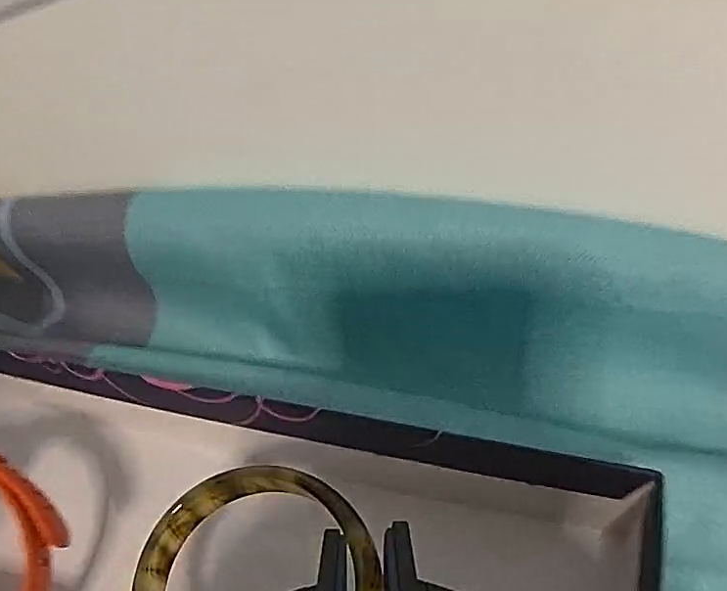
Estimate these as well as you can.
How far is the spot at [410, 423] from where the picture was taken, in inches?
5.9 inches
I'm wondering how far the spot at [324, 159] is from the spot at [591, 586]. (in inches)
6.5 inches
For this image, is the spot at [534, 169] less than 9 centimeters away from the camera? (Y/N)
N
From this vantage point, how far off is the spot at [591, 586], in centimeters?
13.6 centimeters
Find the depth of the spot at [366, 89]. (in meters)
0.192 meters
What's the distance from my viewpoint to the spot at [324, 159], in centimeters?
21.4 centimeters
